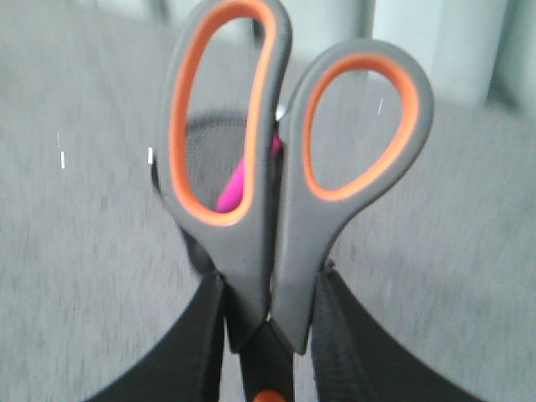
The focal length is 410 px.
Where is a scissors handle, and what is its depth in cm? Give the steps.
Location: (237, 236)
Opposite edges: (163, 168), (269, 176)
Apparent size = sqrt((269 - 163)^2 + (176 - 168)^2) = 106 px
True size ≈ 3.1 cm
Distance = focal length * true size / apparent size = 410 * 3.1 / 106 = 12.0 cm
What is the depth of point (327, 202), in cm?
12.1
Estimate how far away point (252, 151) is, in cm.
12.4
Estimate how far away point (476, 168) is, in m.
0.40
